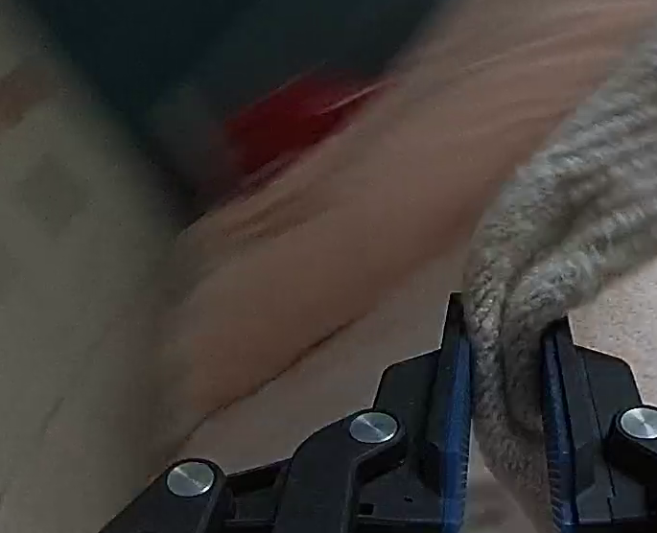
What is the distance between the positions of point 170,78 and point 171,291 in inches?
29.08

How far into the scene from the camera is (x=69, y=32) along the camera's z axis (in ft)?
6.563

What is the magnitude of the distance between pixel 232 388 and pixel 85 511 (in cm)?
76.5

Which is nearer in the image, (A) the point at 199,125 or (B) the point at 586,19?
(B) the point at 586,19

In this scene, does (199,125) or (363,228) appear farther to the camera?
(199,125)

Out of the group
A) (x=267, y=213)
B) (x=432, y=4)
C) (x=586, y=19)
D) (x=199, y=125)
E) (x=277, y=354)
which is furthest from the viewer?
(x=199, y=125)

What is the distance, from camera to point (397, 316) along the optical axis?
2.629ft

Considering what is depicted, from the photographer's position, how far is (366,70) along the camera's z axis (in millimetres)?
1587

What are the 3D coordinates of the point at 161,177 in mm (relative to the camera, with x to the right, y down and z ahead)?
(-642, -306, 2173)

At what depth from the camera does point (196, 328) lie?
1.142 meters

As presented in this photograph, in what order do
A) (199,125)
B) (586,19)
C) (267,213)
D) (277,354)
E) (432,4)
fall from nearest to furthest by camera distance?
(586,19), (277,354), (267,213), (432,4), (199,125)

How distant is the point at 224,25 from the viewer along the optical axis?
70.31 inches

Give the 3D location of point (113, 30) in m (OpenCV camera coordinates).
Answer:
(-0.825, -0.791, 1.938)

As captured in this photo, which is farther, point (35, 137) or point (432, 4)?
point (35, 137)

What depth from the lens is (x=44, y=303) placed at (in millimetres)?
1687

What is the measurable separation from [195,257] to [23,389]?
0.663m

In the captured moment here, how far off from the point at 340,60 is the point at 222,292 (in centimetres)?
90.8

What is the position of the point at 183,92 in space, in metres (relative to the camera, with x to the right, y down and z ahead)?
(-0.506, -0.551, 1.895)

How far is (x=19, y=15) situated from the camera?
2.079 m

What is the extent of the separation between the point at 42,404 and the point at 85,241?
617 mm

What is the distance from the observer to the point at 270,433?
0.857m

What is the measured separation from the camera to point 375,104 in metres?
1.153

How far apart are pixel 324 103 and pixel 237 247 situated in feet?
1.261
